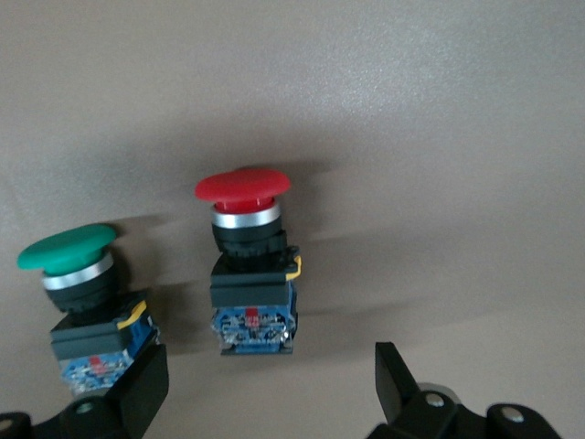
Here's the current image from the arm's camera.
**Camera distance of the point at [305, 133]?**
That's 15.4 centimetres.

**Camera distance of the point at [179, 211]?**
That's 16.5 centimetres.

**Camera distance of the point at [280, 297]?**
That's 14.3 centimetres.

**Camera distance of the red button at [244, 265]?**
That's 14.5 centimetres.

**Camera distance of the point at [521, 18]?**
That's 13.9 centimetres.

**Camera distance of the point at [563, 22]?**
That's 13.9 centimetres.

